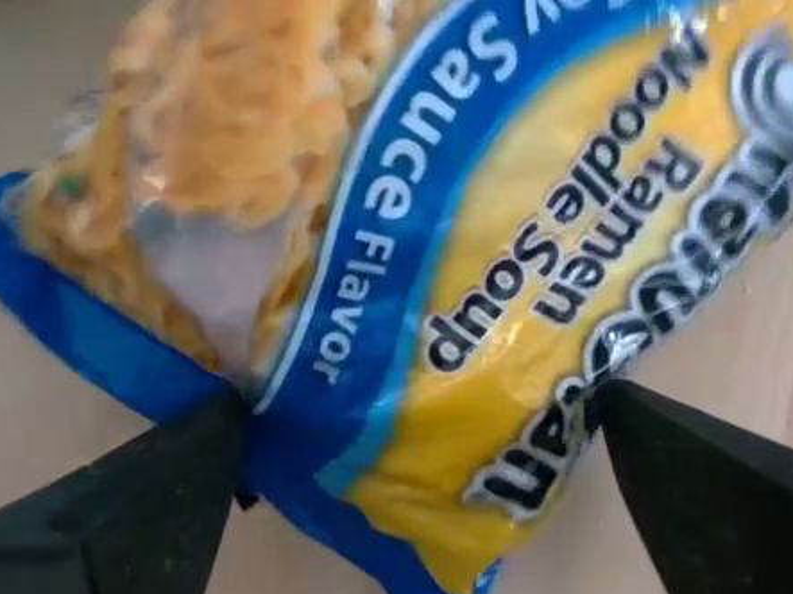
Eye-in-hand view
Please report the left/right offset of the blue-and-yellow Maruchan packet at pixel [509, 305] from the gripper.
Close to 1.2 centimeters right.
